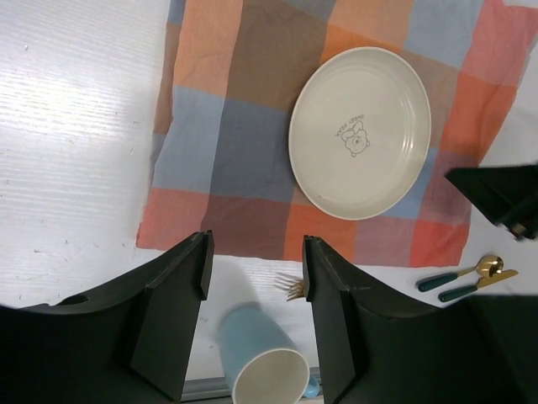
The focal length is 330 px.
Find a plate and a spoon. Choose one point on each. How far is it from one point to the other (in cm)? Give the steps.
Plate: at (361, 134), depth ≈ 40.5 cm
Spoon: at (458, 273), depth ≈ 54.2 cm
Offset across the image ≈ 28.3 cm
Depth offset = 54.2 - 40.5 = 13.7 cm
Total distance = √(offset across the image² + depth offset²) = √(28.3² + 13.7²) = 31.4 cm
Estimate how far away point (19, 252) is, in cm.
30.7
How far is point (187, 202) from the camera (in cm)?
34.7
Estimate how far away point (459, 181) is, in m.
0.356
